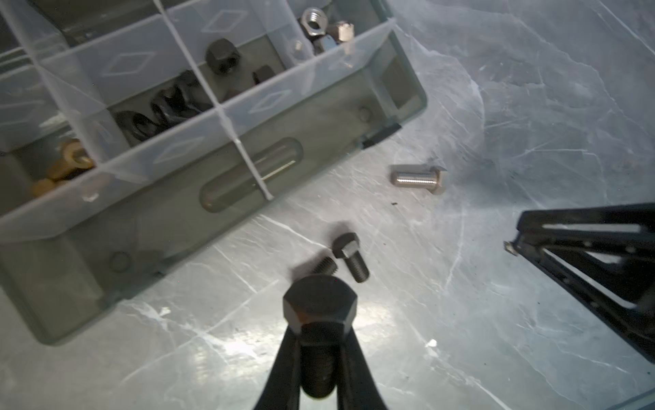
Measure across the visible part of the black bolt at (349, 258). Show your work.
Physical size: about 4.2 cm
Edges: (342, 235), (357, 282)
Apparent size = sqrt((357 - 342)^2 + (282 - 235)^2) = 49 px
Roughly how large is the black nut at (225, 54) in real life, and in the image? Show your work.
Physical size: about 2.6 cm
Edges: (208, 65), (236, 48)
Apparent size = sqrt((236 - 208)^2 + (65 - 48)^2) = 33 px
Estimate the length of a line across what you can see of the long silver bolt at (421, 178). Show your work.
Physical size: about 4.9 cm
Edges: (391, 175), (444, 181)
Apparent size = sqrt((444 - 391)^2 + (181 - 175)^2) = 53 px
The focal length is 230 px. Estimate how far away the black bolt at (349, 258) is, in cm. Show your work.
Depth = focal length * physical size / apparent size = 230 * 4.2 / 49 = 19.7 cm
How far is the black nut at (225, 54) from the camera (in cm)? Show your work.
Depth = focal length * physical size / apparent size = 230 * 2.6 / 33 = 18.1 cm
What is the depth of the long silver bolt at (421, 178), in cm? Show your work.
Depth = focal length * physical size / apparent size = 230 * 4.9 / 53 = 21.3 cm
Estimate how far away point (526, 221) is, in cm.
18.0
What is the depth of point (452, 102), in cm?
25.1
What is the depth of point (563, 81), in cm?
28.7
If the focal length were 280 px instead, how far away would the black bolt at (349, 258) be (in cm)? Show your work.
Depth = focal length * physical size / apparent size = 280 * 4.2 / 49 = 24.0 cm
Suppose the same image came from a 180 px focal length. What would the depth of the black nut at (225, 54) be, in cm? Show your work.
Depth = focal length * physical size / apparent size = 180 * 2.6 / 33 = 14.2 cm
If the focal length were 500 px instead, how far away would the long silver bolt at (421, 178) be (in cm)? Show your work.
Depth = focal length * physical size / apparent size = 500 * 4.9 / 53 = 46.2 cm
